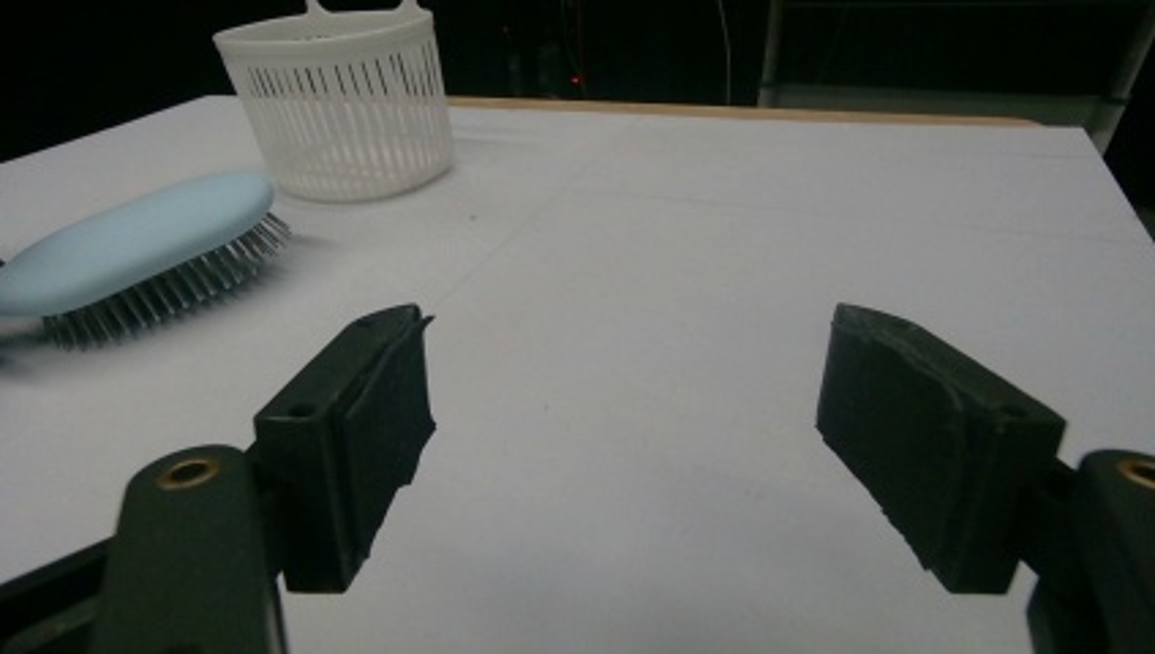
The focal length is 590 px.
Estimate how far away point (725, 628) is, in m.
0.137
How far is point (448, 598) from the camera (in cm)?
14.9
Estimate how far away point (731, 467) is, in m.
0.176
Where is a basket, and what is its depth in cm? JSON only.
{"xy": [333, 74], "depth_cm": 31.5}
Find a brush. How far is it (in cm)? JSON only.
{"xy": [153, 257], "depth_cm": 25.0}
